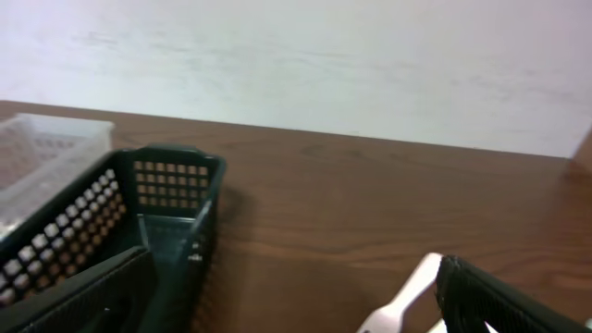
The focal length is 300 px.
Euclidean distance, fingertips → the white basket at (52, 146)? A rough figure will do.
418 millimeters away.
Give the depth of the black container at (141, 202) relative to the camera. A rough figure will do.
The depth is 352 millimeters.
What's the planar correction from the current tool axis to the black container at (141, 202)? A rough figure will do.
Move the gripper 181 millimeters left and 114 millimeters down.
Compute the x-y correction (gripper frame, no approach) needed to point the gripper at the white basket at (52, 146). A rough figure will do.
To line the gripper up with the white basket at (52, 146) in its own frame, it should move 307 millimeters left and 63 millimeters down.
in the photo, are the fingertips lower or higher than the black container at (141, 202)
The fingertips are lower in the photo.
